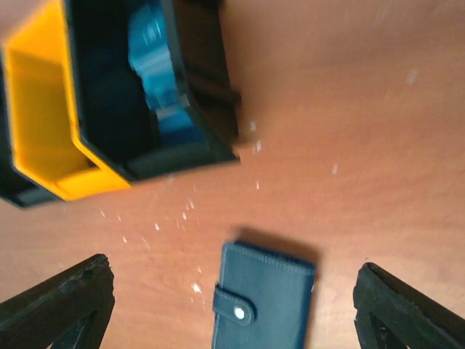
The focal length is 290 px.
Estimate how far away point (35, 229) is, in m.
0.447
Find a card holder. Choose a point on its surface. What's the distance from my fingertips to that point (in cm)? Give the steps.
Where the fingertips would meet: at (236, 270), depth ≈ 9.6 cm
Card holder: at (262, 297), depth ≈ 21.9 cm
Forward = object depth - fingertip depth = 21.9 - 9.6 = 12.3 cm
Right of the fingertips ≈ 2.2 cm
Down from the fingertips ≈ 6.3 cm
Total distance = sqrt(forward^2 + right^2 + down^2) = sqrt(12.3^2 + 2.2^2 + 6.3^2) = 14.0 cm
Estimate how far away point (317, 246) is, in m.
0.214
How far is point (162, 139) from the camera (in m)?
0.284
